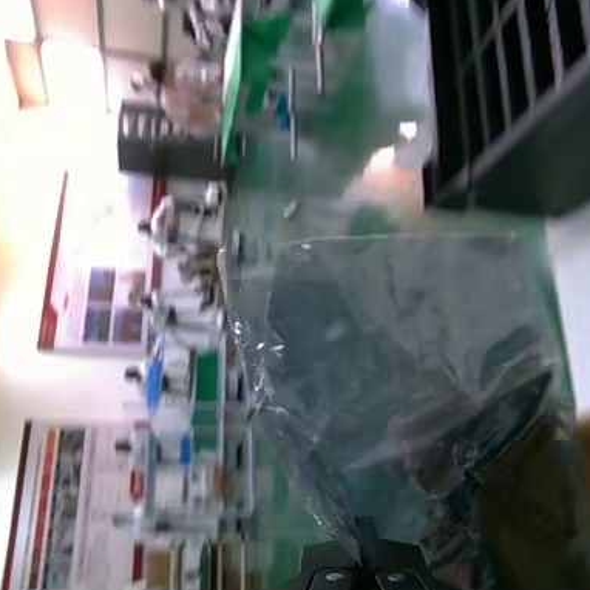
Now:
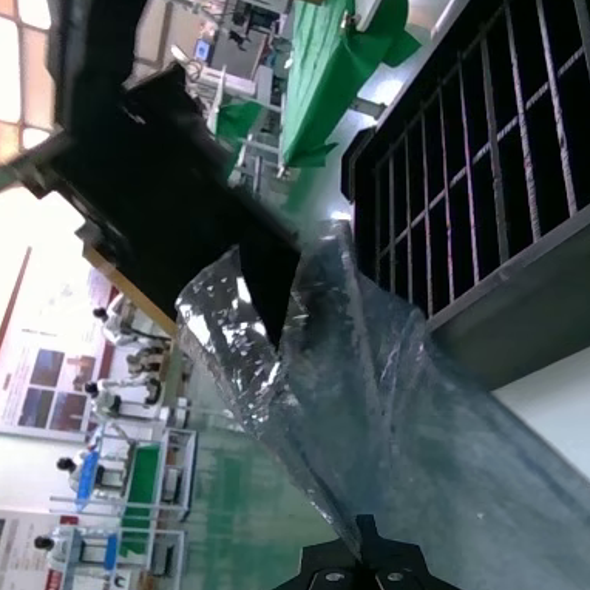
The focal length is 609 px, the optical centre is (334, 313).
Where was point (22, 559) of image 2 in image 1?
[106, 463]
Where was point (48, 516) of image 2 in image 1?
[123, 423]
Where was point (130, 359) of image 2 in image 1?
[180, 266]
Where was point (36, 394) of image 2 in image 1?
[95, 311]
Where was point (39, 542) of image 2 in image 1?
[118, 447]
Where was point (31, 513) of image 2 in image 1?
[108, 421]
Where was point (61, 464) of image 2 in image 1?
[128, 374]
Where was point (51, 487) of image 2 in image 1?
[122, 396]
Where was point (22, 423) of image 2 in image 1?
[86, 340]
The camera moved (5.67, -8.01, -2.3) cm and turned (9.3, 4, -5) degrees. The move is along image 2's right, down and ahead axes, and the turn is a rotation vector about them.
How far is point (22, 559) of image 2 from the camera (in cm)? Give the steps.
Same point in image 1: (106, 463)
Lens distortion: small
Without the rotation = (106, 463) rotated by (-9.3, -4, 5) degrees = (24, 555)
Disparity in y = 555 - 559 = -4 px, too small to triangulate
Depth ≈ 657.9 cm
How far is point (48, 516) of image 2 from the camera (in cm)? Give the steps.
Same point in image 1: (123, 423)
Lens distortion: small
Without the rotation = (123, 423) rotated by (-9.3, -4, 5) degrees = (50, 511)
Disparity in y = 511 - 516 = -5 px, too small to triangulate
Depth ≈ 680.8 cm
